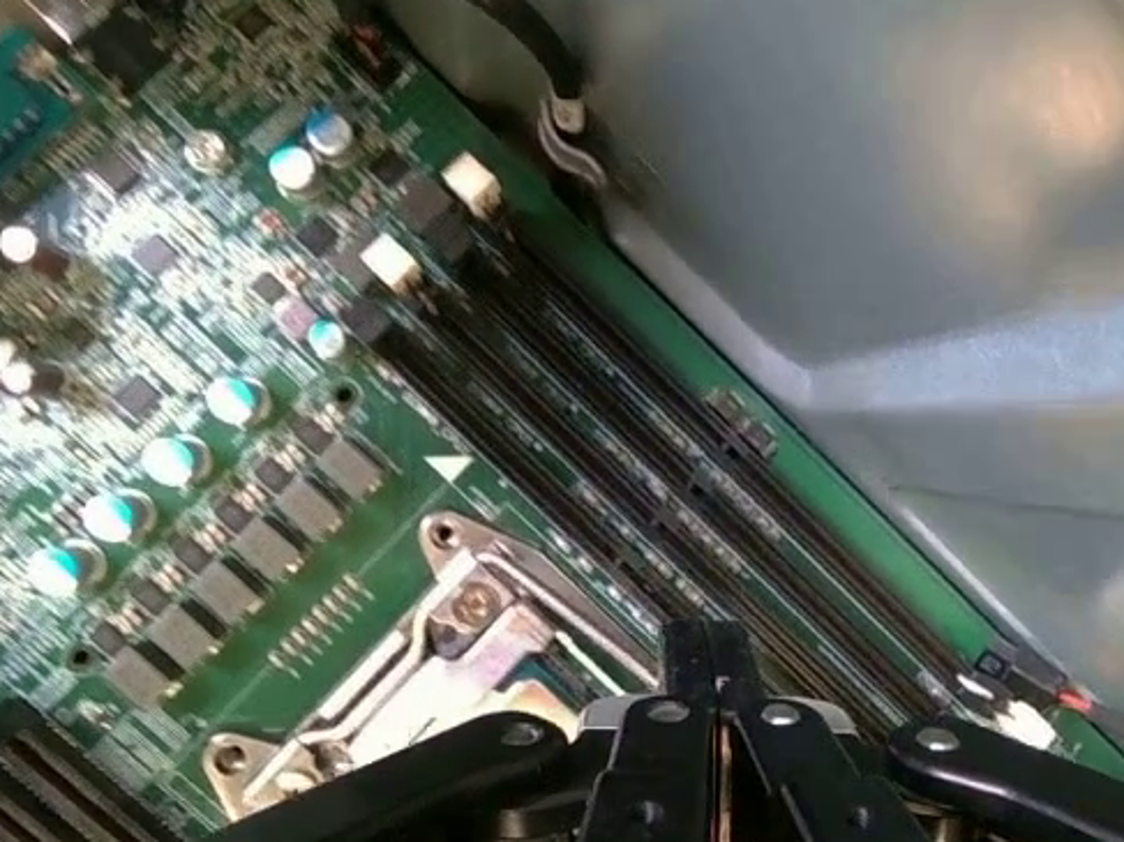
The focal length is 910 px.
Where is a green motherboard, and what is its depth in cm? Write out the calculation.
Position in the image: (345, 372)
Edges: (111, 774), (621, 264)
Size in pixels = √((621 - 111)² + (774 - 264)²) = 721 px
Actual size ≈ 13.4 cm
Distance = focal length · actual size / size in pixels = 910 · 13.4 / 721 = 16.9 cm
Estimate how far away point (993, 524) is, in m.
0.15
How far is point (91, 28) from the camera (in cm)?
14.6
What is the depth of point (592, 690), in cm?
17.2
